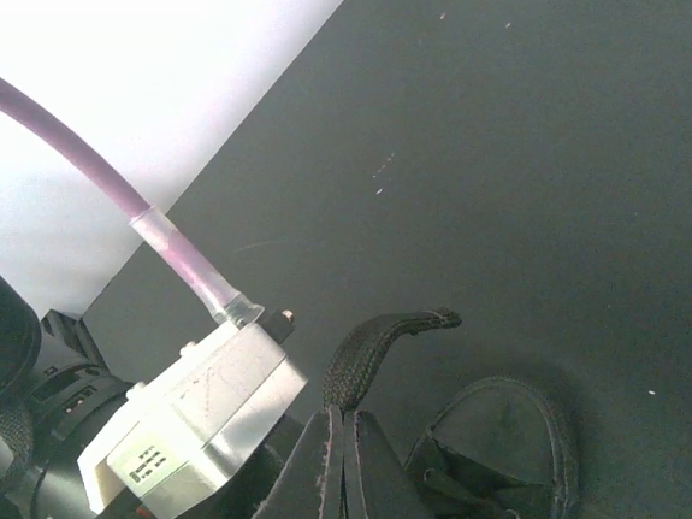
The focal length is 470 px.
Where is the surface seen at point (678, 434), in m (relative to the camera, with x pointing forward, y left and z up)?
(0.241, -0.169, -0.089)

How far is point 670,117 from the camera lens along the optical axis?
0.33m

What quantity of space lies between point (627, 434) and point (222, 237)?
0.41 metres

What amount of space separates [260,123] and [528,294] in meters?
0.41

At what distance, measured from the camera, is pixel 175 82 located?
2.016 ft

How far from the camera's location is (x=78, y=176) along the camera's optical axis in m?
0.59

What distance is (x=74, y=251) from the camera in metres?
0.62

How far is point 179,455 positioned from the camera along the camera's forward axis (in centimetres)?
11.4

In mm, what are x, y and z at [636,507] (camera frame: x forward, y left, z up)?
(234, -145, -124)

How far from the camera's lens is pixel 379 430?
0.274ft

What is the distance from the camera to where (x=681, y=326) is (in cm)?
26.3

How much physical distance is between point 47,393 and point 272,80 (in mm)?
612

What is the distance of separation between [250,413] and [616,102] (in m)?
0.36

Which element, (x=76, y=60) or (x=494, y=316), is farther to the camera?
(x=76, y=60)

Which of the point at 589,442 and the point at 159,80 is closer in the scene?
the point at 589,442

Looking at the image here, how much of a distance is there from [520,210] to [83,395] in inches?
11.81

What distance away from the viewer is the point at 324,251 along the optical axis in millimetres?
426

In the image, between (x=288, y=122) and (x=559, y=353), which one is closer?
(x=559, y=353)

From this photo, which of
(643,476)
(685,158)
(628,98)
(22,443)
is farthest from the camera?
(628,98)

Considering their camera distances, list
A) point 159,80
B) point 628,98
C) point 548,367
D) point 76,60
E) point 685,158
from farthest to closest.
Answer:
1. point 159,80
2. point 76,60
3. point 628,98
4. point 685,158
5. point 548,367

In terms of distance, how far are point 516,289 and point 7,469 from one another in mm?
290

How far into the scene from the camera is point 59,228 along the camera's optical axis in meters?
0.59

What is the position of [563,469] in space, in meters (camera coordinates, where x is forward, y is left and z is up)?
(0.229, -0.106, -0.102)
